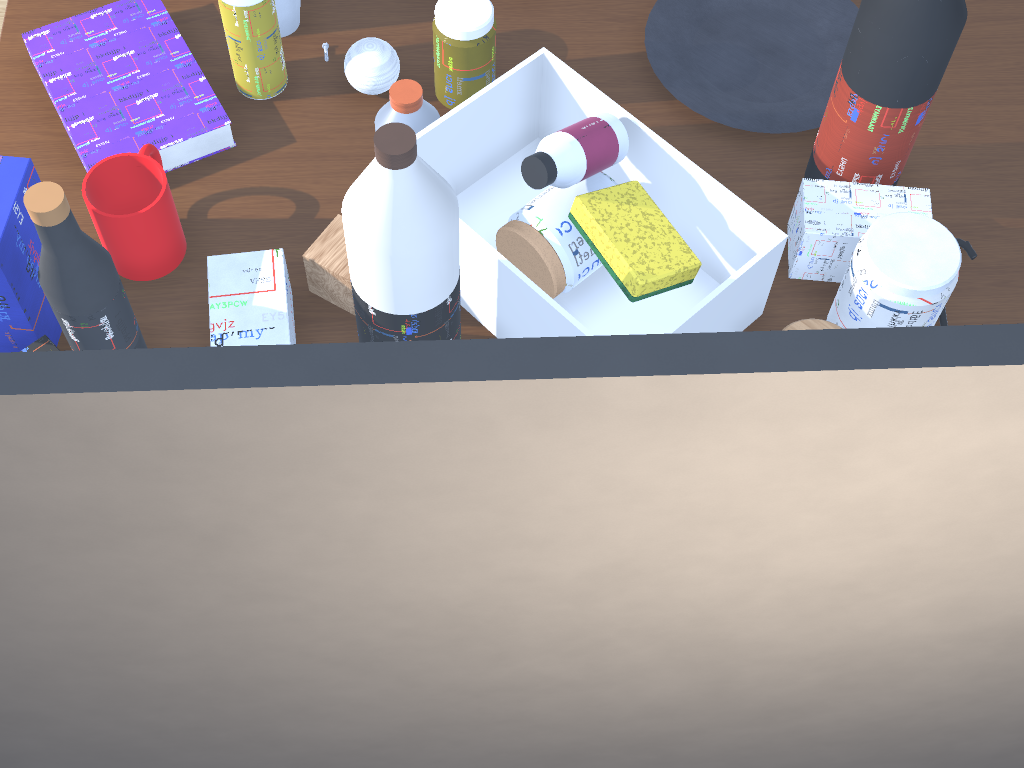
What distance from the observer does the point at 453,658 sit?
0.811 m

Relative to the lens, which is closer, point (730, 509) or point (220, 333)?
point (730, 509)

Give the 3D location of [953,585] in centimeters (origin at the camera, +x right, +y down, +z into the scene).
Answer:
(25.0, 11.4, 74.8)

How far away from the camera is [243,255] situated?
1167 millimetres

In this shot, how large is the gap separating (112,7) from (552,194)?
53.2 centimetres

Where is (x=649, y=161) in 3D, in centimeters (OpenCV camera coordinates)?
(12.6, -20.4, 121.1)

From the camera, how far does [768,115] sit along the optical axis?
134.6 centimetres

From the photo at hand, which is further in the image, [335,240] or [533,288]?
[335,240]

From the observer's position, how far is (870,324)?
3.750ft

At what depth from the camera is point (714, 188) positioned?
1160 mm

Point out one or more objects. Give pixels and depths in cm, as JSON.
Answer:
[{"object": "sponge", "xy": [634, 240], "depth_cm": 112.9}]

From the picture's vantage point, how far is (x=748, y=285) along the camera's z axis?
3.746ft

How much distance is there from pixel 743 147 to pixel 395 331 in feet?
1.557

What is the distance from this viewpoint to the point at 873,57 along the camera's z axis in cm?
112.7

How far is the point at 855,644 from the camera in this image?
0.826 meters

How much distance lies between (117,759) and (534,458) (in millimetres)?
535

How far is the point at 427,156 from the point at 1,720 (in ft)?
1.981

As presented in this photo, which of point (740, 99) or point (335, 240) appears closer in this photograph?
point (335, 240)
